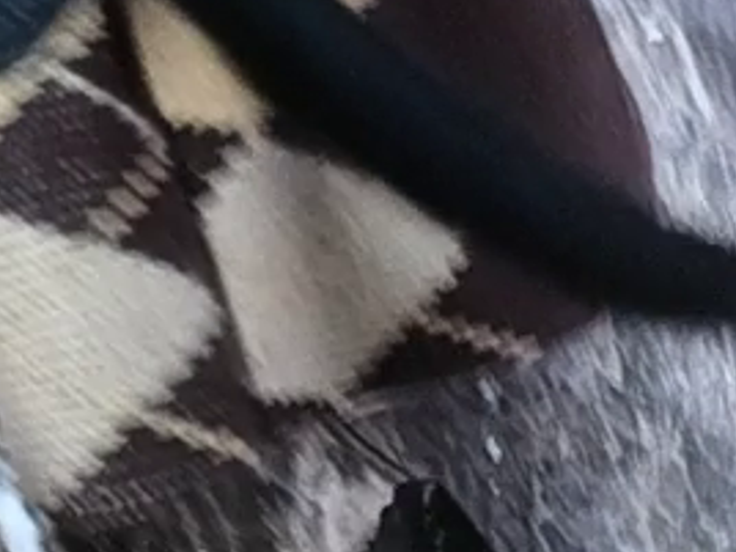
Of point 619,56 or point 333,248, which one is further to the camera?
point 619,56

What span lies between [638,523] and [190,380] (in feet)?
0.309

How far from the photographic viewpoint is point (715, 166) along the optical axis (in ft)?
0.542

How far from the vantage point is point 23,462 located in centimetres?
9.7

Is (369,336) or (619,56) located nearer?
(369,336)

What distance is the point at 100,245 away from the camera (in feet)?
0.319

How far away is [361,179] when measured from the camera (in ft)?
0.390

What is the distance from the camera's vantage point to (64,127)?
0.321 feet

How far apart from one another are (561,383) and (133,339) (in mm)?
79

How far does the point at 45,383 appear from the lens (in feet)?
0.313

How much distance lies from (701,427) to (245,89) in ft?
0.338

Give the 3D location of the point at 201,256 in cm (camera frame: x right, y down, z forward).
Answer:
(-1.9, -0.2, 10.8)

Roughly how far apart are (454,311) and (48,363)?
0.053 meters

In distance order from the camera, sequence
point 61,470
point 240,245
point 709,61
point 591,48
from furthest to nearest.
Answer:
1. point 709,61
2. point 591,48
3. point 240,245
4. point 61,470

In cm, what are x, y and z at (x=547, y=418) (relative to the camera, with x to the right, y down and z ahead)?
(3.0, 2.3, 15.1)

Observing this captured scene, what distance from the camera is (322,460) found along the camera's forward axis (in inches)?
5.38

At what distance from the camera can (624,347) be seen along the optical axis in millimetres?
157

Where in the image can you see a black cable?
[462,135]
